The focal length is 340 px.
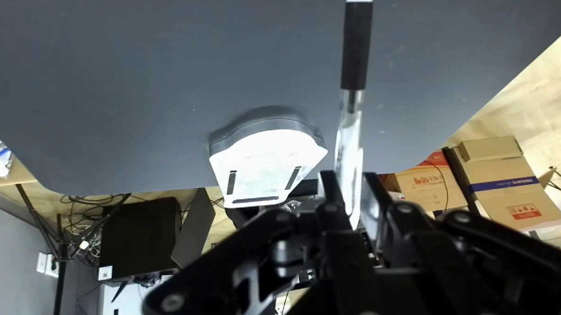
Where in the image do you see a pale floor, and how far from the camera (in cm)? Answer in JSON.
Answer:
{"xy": [515, 107], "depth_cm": 224.7}

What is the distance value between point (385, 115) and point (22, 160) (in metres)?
0.529

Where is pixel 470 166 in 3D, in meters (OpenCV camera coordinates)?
(1.378, 0.068, 2.465)

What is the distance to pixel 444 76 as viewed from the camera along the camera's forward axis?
46.7 centimetres

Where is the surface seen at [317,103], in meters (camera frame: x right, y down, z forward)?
(0.051, -0.075, 0.475)

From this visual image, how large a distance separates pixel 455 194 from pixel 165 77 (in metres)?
2.427

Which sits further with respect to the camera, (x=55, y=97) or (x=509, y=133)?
(x=509, y=133)

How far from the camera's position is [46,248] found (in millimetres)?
2354

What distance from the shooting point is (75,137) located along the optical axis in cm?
45.8

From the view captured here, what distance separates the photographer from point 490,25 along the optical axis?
1.297ft

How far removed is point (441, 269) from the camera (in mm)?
87

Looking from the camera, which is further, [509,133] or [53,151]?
[509,133]

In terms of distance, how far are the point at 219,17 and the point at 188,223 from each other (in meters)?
2.112

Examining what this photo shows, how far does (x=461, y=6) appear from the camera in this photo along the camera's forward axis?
1.190ft

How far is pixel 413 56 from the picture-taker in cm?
42.2

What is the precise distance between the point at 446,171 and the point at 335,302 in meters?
2.690

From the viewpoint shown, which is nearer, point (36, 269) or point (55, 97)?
point (55, 97)

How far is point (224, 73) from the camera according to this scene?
1.297ft
